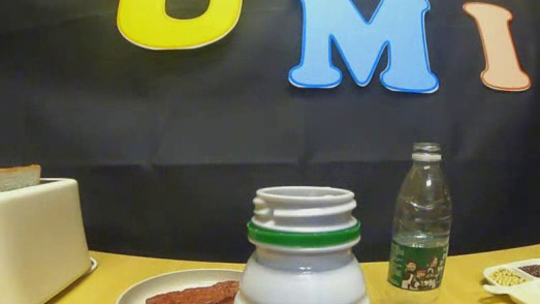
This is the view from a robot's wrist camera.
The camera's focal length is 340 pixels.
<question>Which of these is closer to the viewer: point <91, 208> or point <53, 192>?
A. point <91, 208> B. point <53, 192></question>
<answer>B</answer>
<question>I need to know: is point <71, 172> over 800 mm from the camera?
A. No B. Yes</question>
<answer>A</answer>
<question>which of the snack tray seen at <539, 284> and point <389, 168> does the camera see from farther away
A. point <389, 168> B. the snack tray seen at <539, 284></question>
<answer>A</answer>
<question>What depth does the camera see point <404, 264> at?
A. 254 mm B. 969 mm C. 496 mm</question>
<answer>A</answer>
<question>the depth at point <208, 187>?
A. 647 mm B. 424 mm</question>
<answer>A</answer>
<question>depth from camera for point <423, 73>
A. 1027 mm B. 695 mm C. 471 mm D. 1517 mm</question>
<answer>B</answer>
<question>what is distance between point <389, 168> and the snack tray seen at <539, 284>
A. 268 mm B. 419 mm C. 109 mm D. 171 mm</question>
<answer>B</answer>
